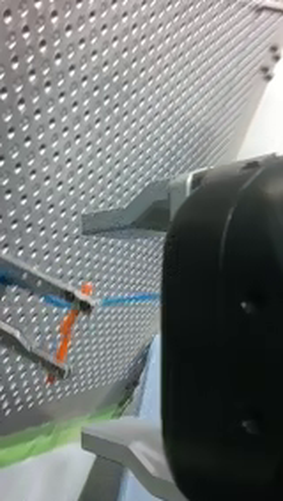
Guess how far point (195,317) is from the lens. 3.4 inches
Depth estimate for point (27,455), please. 23.2 inches
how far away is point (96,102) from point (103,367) 14.4 inches
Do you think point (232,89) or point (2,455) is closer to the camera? Point (2,455)
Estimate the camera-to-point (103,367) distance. 27.3 inches
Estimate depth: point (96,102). 17.7 inches
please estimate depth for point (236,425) 3.1 inches
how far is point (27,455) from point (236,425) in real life 22.4 inches
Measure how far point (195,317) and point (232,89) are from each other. 26.5 inches
